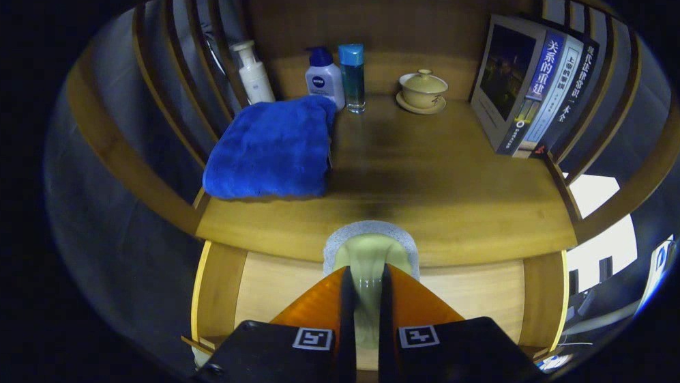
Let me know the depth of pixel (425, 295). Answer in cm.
8.8cm.
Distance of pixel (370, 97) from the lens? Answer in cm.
Pixel (370, 97) sits about 41.4cm away.
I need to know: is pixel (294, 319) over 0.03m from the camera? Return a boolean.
True
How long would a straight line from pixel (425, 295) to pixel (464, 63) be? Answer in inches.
It comes to 17.5in.
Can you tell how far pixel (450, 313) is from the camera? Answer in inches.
That's 2.7in.
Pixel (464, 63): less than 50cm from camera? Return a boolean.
True
